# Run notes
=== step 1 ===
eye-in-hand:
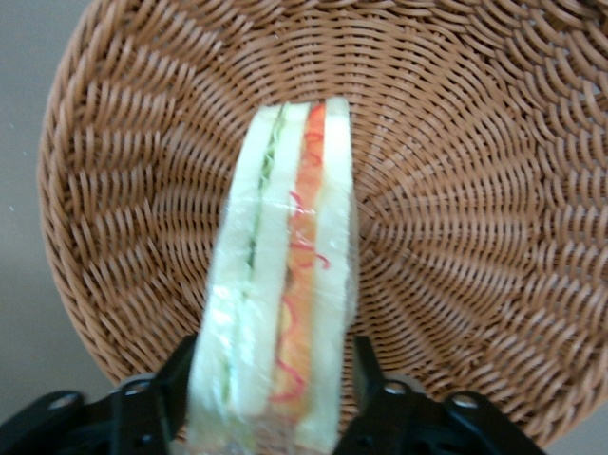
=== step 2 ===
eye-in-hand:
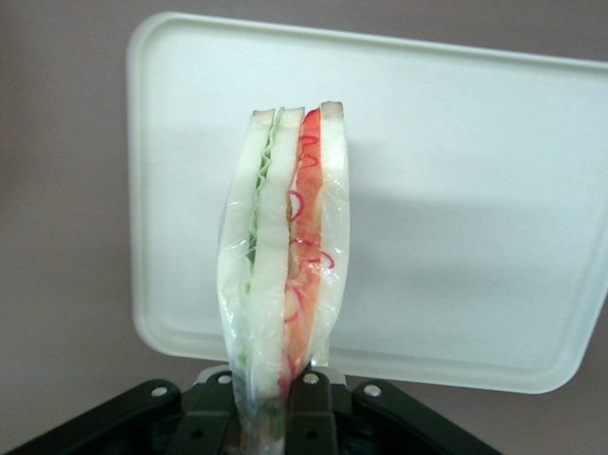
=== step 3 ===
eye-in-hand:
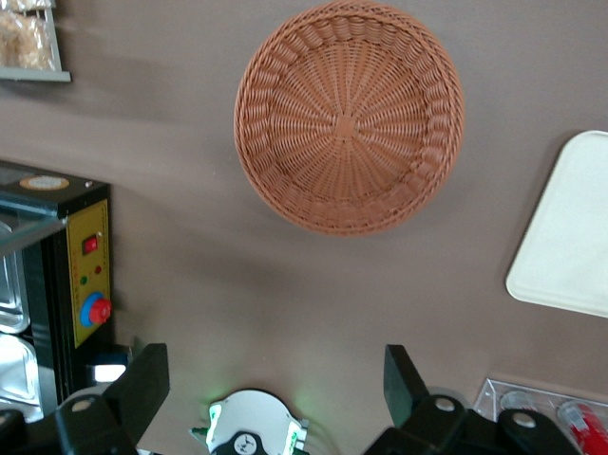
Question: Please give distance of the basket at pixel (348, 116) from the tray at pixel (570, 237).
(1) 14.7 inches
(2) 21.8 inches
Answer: 1

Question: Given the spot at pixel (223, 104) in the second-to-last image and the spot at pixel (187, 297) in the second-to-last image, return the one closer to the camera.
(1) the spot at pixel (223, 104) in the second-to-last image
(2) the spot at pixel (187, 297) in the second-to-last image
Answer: 1

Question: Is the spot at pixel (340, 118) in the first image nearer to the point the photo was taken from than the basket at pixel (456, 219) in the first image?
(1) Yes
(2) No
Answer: 1

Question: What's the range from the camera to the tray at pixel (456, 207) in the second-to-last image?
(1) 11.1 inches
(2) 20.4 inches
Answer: 1

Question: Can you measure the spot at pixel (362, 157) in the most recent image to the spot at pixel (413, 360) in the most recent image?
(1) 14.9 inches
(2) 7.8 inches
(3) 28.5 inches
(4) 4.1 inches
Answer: 1

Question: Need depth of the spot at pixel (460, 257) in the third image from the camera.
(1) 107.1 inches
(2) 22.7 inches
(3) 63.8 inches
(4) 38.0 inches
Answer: 2

